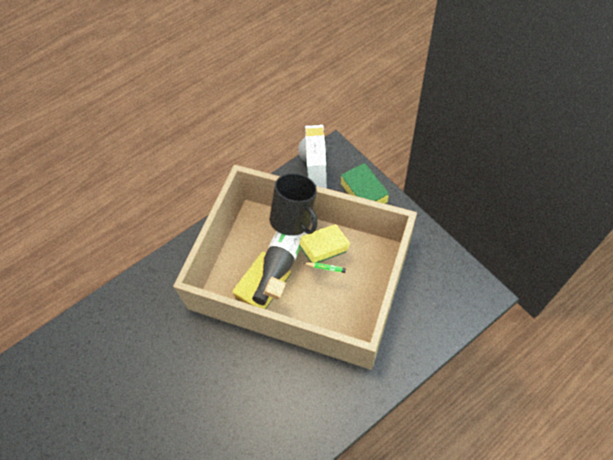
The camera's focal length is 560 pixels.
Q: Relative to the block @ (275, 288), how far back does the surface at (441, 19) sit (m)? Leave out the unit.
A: 0.27
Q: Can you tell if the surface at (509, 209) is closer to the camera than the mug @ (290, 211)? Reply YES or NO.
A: NO
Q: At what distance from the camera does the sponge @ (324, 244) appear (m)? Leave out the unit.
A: 1.13
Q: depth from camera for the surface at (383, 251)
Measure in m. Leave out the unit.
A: 1.21
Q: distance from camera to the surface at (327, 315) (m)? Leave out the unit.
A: 1.15
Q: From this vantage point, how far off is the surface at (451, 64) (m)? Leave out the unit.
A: 1.39
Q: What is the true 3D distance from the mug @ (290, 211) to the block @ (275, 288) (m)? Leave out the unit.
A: 0.15
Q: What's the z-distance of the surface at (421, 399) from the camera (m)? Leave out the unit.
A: 1.68
